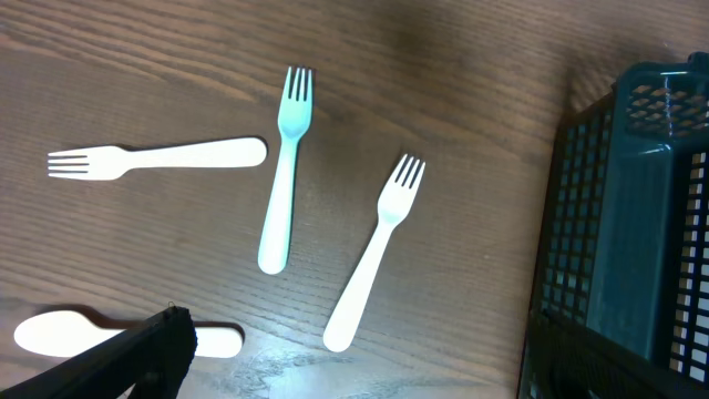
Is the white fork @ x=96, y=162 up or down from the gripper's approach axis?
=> Down.
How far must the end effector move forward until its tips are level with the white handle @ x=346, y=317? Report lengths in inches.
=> 5.6 inches.
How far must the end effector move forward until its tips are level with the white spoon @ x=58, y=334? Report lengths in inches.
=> 4.8 inches.
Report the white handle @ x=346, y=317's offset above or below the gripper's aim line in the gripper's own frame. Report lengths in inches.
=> 5.3 inches down.
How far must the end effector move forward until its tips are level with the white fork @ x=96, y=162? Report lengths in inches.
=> 7.5 inches.
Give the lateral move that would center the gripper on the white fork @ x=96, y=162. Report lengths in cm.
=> 20.3 centimetres to the left.
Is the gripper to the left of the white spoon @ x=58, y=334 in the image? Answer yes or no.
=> No.
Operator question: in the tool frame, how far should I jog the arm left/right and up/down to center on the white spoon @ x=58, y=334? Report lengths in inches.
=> 8.8 inches to the left / 5.3 inches down.
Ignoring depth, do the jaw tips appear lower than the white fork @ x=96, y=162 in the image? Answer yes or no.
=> Yes.
